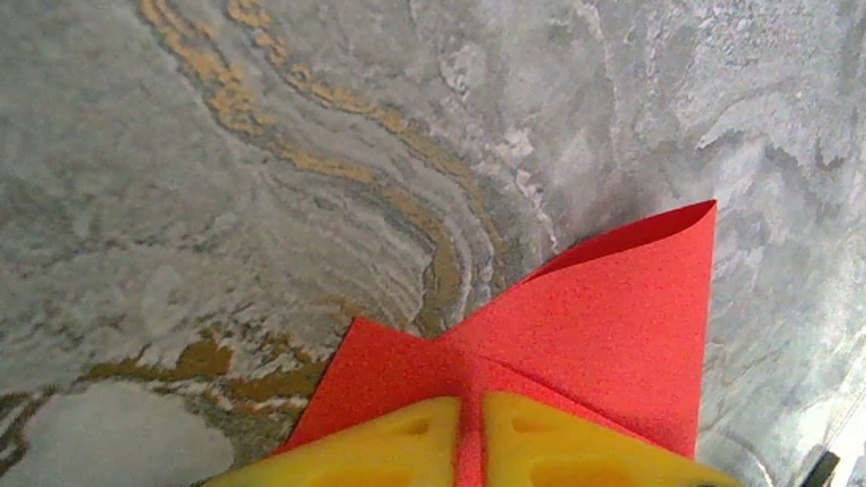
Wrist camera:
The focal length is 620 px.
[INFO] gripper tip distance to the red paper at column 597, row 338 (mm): 30
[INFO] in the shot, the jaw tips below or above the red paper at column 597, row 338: below
